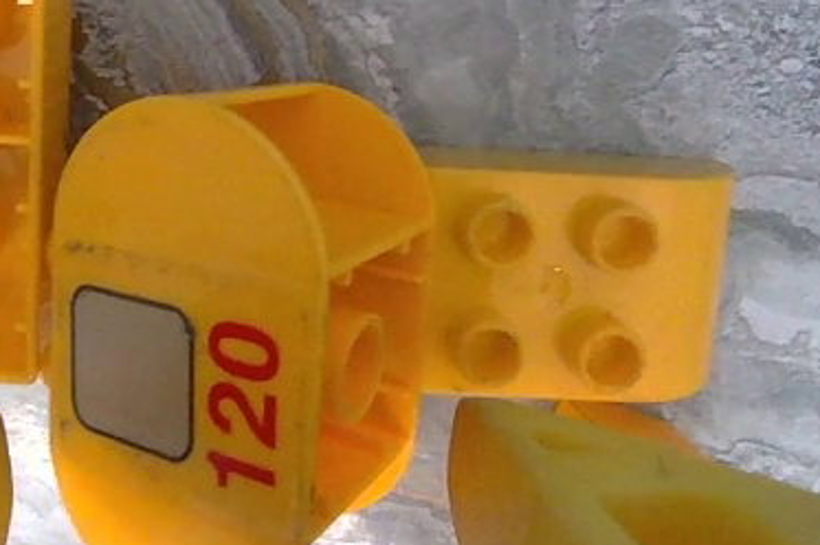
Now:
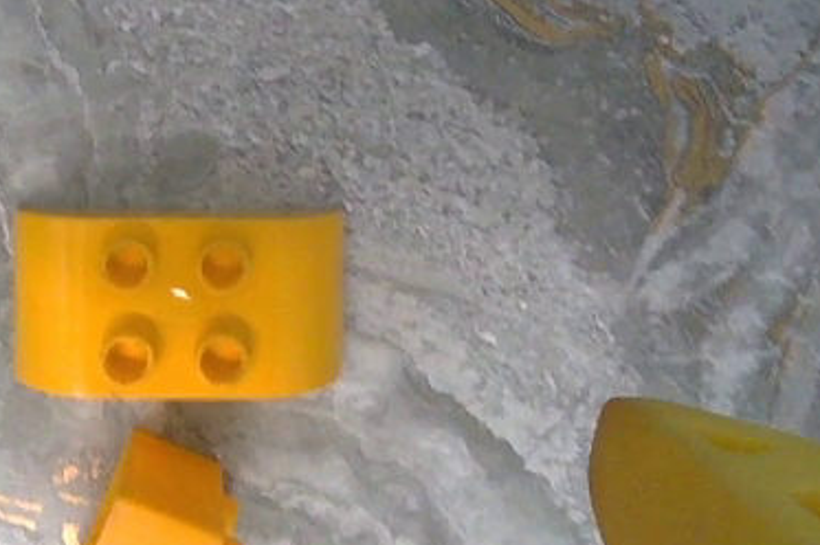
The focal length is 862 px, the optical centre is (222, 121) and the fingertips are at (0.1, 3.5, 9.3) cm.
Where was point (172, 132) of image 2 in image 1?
[620, 21]
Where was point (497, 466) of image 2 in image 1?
out of view
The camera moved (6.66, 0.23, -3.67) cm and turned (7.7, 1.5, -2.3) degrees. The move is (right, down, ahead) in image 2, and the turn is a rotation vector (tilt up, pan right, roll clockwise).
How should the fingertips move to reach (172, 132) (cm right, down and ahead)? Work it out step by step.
In image 1: (620, 21)
Lens distortion: small
With the camera's turn undone = (620, 21) rotated by (-7.7, -1.5, 2.3) degrees = (592, 153)
Disparity in x = 592 − 172 = 420 px
Pixels from centre = 592 − 222 = 370 px
Depth = (focal length × move right − pixels from centre × move ahead) / disparity = (862 × 6.66 − 370 × (-3.67)) / 420 = (5740.92 − (-1357.9)) / 420 = 7098.82 / 420 = 16.9 cm
Right of the camera = (x − centre x) × depth / focal length = (172 − 222) × 16.9 / 862 = -1.0 cm
Down from the camera = (y − centre y) × depth / focal length = (132 − 121) × 16.9 / 862 = 0.2 cm
Offset = (right, down, depth) − fingertips = (-1.0, 0.2, 16.9) − (0.1, 3.5, 9.3) = (-1.1, -3.3, 7.6) cm
Between the fingers? no
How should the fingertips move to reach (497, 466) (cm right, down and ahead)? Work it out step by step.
In image 1: out of view, so can't triangulate
Estimated depth ≈ 16.9 cm
Right of the camera = (x − centre x) × depth / focal length = (497 − 222) × 16.9 / 862 = 5.4 cm
Down from the camera = (y − centre y) × depth / focal length = (466 − 121) × 16.9 / 862 = 6.8 cm
Offset = (right, down, depth) − fingertips = (5.4, 6.8, 16.9) − (0.1, 3.5, 9.3) = (5.3, 3.3, 7.6) cm
Between the fingers? no
